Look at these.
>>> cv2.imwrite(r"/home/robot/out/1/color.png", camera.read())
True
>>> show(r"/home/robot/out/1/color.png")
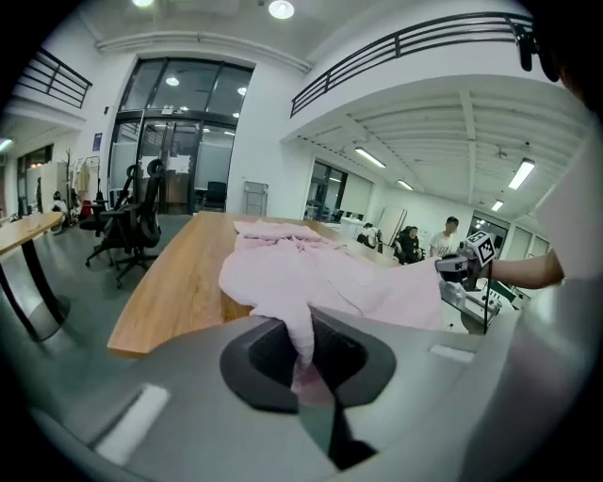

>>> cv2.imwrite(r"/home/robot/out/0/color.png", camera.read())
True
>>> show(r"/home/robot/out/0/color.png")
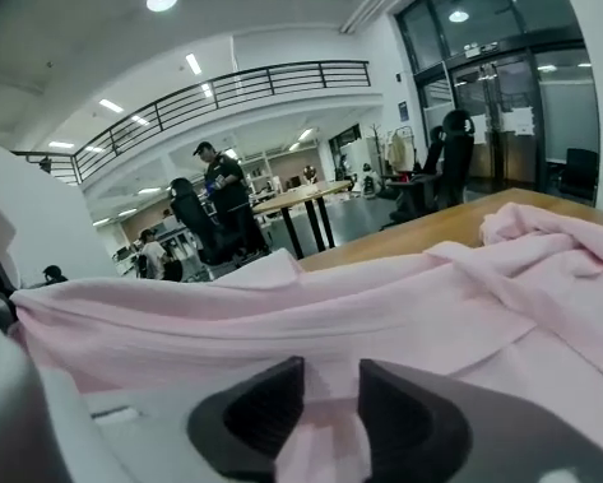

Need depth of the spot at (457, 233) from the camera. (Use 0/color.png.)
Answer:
28 centimeters
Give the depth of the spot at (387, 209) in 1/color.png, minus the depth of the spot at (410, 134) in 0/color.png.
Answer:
225 centimeters
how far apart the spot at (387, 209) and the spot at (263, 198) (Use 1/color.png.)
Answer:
565 centimeters
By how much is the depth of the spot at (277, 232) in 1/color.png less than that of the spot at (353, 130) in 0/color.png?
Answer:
477 centimeters
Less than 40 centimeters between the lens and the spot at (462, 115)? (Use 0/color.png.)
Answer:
no
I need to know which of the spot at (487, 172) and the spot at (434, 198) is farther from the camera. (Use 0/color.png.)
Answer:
the spot at (487, 172)
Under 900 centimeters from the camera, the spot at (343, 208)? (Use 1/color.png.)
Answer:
yes
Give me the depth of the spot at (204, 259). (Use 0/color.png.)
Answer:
179 centimeters
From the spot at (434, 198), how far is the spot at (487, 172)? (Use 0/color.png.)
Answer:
314 centimeters
